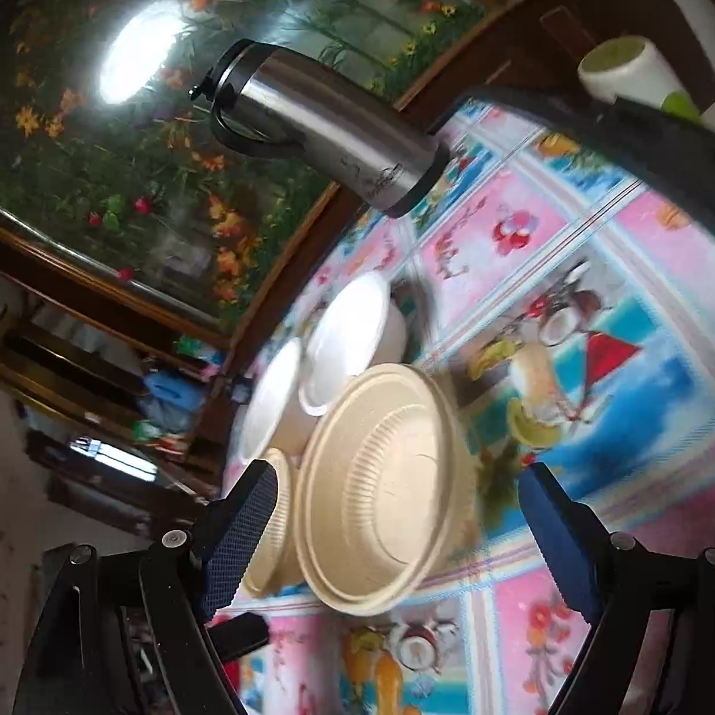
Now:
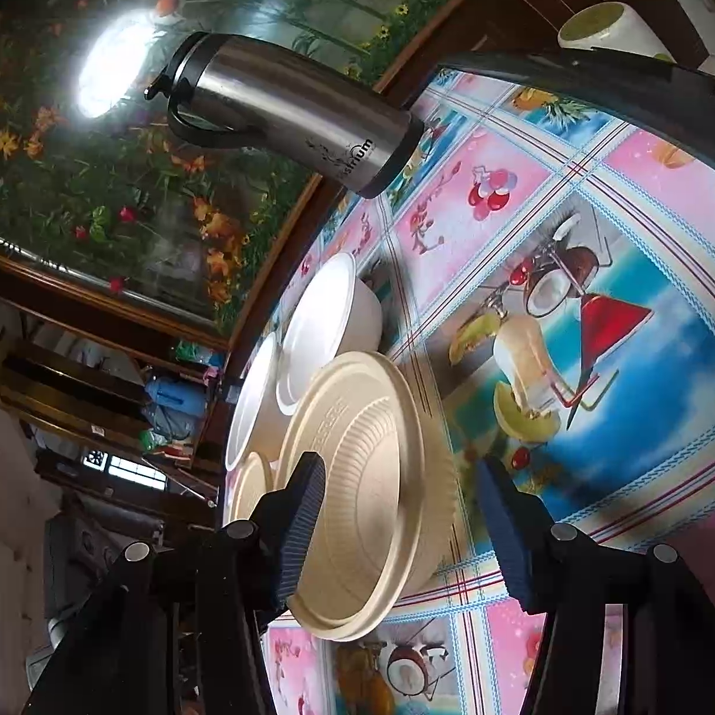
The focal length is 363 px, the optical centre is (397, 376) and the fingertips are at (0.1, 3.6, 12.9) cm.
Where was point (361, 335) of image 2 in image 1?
[387, 347]
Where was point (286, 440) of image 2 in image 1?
[315, 438]
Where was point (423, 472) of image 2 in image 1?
[452, 472]
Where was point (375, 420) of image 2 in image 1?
[398, 424]
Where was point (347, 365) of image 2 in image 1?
[383, 374]
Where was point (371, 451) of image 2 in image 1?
[391, 451]
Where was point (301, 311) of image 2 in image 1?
[328, 321]
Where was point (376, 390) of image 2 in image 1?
[406, 398]
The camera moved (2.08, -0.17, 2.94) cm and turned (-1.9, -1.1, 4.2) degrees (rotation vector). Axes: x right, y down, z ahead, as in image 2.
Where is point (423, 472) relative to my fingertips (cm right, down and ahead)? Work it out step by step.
Same point in image 1: (452, 472)
Lens distortion: small
With the camera's turn undone = (452, 472) rotated by (1.9, 1.1, -4.2) degrees = (465, 455)
Disparity in x = 465 - 423 = 42 px
Pixels from centre = 465 - 397 = 68 px
Depth = (focal length × move right - pixels from centre × move ahead) / disparity = (363 × 2.08 - 68 × 2.94) / 42 = (755.04 - 199.92) / 42 = 555.12 / 42 = 13.2 cm
Right of the camera = (x - centre x) × depth / focal length = (423 - 397) × 13.2 / 363 = 0.9 cm
Down from the camera = (y - centre y) × depth / focal length = (472 - 376) × 13.2 / 363 = 3.5 cm
From the fingertips = (right, down, depth) - fingertips = (0.9, 3.5, 13.2) - (0.1, 3.6, 12.9) = (0.8, -0.1, 0.3) cm
If I closed now, would that point be between the fingertips? yes
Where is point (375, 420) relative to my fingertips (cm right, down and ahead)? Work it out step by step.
Same point in image 1: (398, 424)
Lens distortion: small
With the camera's turn undone = (398, 424) rotated by (1.9, 1.1, -4.2) degrees = (408, 411)
Disparity in x = 408 - 375 = 33 px
Pixels from centre = 408 - 397 = 11 px
Depth = (focal length × move right - pixels from centre × move ahead) / disparity = (363 × 2.08 - 11 × 2.94) / 33 = (755.04 - 32.34) / 33 = 722.7 / 33 = 21.9 cm
Right of the camera = (x - centre x) × depth / focal length = (375 - 397) × 21.9 / 363 = -1.3 cm
Down from the camera = (y - centre y) × depth / focal length = (420 - 376) × 21.9 / 363 = 2.7 cm
From the fingertips = (right, down, depth) - fingertips = (-1.3, 2.7, 21.9) - (0.1, 3.6, 12.9) = (-1.4, -0.9, 9.0) cm
If I closed now, would that point be between the fingertips? no
